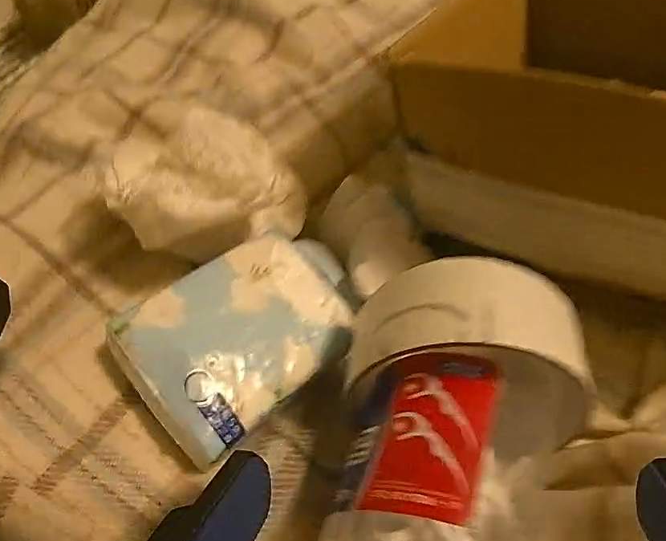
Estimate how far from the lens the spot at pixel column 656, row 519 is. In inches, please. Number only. 3.0
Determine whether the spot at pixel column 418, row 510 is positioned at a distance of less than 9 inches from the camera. yes
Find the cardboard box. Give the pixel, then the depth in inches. column 657, row 144, 4.8 inches
